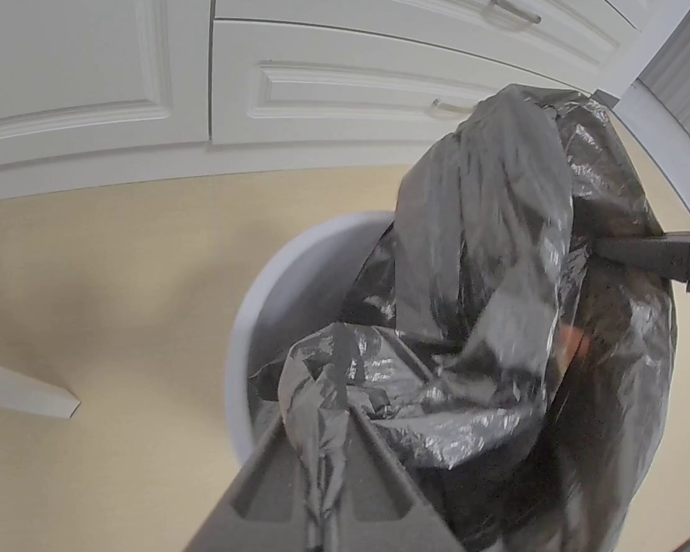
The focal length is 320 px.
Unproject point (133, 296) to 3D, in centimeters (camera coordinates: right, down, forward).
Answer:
(-27.0, 3.3, 36.4)

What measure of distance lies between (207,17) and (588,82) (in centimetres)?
75.7

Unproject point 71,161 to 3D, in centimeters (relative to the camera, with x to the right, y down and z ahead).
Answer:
(-38.2, -14.9, 33.5)

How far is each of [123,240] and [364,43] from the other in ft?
1.383

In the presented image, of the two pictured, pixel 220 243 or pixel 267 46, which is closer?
pixel 267 46

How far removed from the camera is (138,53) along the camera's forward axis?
0.250m

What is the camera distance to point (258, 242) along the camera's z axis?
45.7 centimetres

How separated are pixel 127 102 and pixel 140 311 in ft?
0.857

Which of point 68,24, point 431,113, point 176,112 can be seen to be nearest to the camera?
point 68,24

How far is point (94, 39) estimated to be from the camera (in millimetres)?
212

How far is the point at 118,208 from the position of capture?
40.4 cm

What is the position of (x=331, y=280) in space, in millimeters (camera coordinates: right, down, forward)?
(-10, 4, 251)

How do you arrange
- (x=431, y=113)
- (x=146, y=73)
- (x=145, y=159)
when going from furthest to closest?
1. (x=431, y=113)
2. (x=145, y=159)
3. (x=146, y=73)

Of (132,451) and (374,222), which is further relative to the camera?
(132,451)

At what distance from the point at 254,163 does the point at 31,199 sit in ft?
1.222

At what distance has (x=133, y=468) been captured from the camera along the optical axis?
0.937ft

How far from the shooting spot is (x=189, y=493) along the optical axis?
29.6 cm

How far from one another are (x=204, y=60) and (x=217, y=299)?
0.295 metres

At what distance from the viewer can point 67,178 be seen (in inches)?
14.10

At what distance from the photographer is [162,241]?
0.408 metres

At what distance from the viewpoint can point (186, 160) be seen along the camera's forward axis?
426 millimetres

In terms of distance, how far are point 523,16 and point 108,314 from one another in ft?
2.304

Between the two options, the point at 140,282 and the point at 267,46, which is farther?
the point at 140,282
